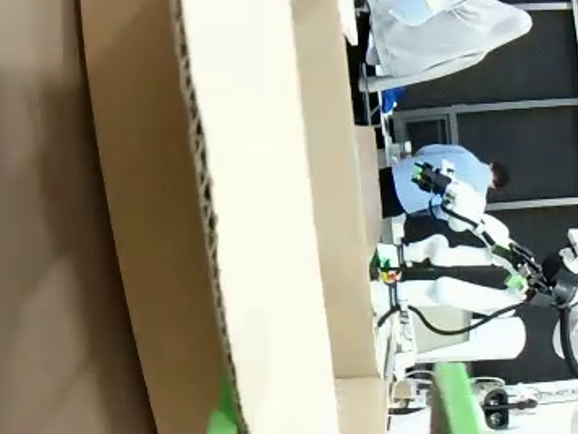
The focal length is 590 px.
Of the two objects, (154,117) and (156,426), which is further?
(156,426)

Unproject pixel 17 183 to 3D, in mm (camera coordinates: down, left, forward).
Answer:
(-14, 108, 217)

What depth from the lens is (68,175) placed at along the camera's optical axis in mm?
253

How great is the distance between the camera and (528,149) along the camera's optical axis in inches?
195.41

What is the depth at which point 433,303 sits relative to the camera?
2.335 metres

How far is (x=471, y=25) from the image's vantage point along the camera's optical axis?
2.937 meters

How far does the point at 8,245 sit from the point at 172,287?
0.265 ft

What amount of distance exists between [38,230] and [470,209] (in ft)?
7.436

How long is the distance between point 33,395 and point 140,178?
0.349 feet

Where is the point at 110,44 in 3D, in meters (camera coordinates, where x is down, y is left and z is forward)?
(-0.079, 0.082, 0.255)

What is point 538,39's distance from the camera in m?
4.762

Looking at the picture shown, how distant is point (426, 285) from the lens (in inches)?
93.18

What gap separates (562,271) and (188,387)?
3.101 feet

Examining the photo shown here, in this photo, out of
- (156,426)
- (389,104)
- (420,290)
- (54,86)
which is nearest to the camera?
(54,86)

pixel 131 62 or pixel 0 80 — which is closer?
pixel 0 80

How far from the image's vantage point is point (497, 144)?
5.015 metres

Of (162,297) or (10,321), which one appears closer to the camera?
(10,321)

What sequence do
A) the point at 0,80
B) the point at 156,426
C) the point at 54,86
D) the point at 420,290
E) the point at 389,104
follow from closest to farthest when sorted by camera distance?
the point at 0,80
the point at 54,86
the point at 156,426
the point at 420,290
the point at 389,104

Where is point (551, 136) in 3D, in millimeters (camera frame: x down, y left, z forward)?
(-738, -2347, 4892)

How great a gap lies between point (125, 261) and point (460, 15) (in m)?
3.048

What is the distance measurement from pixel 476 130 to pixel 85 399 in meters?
5.177

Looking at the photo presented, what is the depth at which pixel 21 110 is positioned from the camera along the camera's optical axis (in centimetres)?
22.2

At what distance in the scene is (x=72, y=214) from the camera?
0.253m
